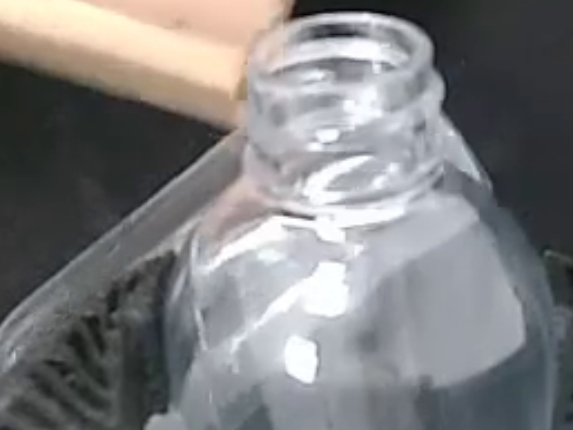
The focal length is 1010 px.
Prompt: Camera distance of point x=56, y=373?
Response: It's roughly 11.0 cm from the lens.

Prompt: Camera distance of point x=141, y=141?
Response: It's roughly 20.5 cm from the lens.

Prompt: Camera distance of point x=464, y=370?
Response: It's roughly 11.3 cm from the lens.

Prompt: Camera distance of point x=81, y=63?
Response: It's roughly 18.7 cm from the lens.

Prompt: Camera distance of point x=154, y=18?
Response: It's roughly 20.4 cm from the lens.

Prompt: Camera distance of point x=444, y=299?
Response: It's roughly 11.3 cm from the lens.

